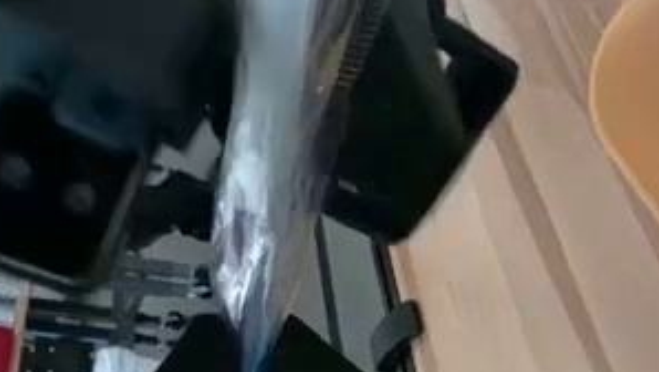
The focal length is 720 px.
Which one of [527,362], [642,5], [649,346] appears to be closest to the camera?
[642,5]

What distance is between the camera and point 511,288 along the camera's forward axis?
42.2 cm

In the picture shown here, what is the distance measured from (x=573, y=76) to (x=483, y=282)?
0.124 m

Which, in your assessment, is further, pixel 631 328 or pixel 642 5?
pixel 631 328

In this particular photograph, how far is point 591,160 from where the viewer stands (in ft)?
1.286

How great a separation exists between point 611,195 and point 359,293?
24.3 centimetres

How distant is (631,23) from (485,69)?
0.109m

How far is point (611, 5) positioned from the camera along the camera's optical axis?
1.315 feet

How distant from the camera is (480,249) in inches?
17.93

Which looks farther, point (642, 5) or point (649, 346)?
point (649, 346)

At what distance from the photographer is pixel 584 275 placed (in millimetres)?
379

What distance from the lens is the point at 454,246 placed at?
1.569 feet

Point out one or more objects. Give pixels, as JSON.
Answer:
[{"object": "clear wrapper", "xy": [279, 111]}]

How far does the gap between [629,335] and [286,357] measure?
298 millimetres

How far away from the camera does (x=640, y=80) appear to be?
0.926 ft

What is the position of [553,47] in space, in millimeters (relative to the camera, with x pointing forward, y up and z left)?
(435, 76, -120)

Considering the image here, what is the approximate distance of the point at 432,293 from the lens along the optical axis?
1.609 ft

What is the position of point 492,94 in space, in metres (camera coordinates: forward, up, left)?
(0.193, 0.023, -0.039)
